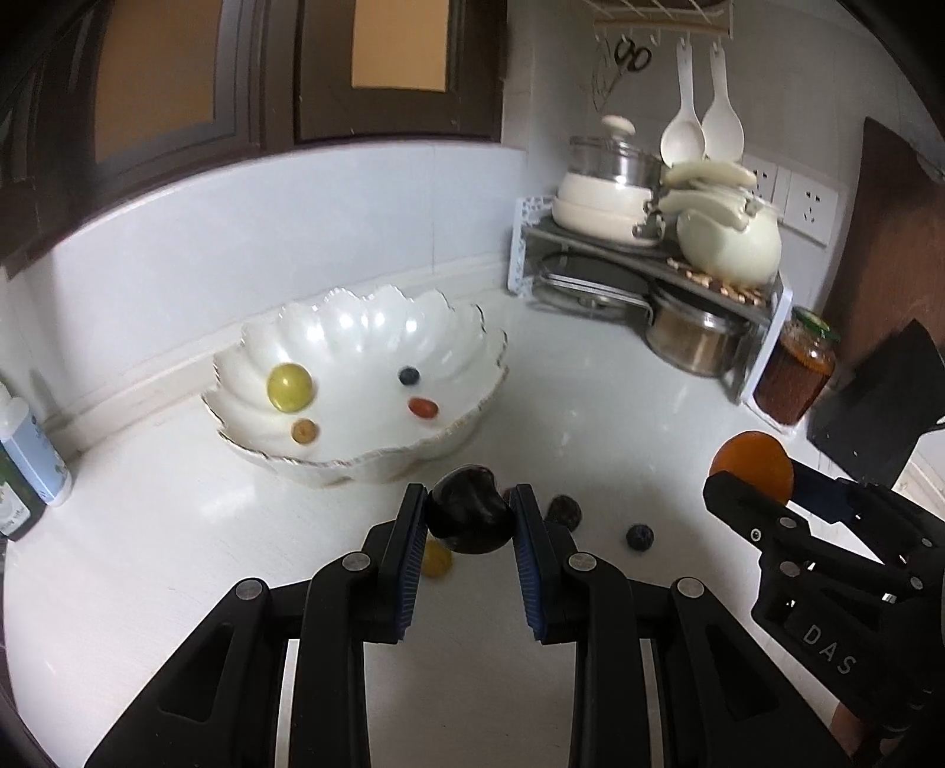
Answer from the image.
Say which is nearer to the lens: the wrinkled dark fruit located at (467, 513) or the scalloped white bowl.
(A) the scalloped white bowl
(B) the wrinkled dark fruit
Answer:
(B) the wrinkled dark fruit
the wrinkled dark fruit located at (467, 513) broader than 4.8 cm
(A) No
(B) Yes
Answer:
(A) No
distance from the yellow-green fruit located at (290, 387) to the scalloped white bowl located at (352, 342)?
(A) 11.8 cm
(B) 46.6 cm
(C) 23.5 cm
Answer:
(A) 11.8 cm
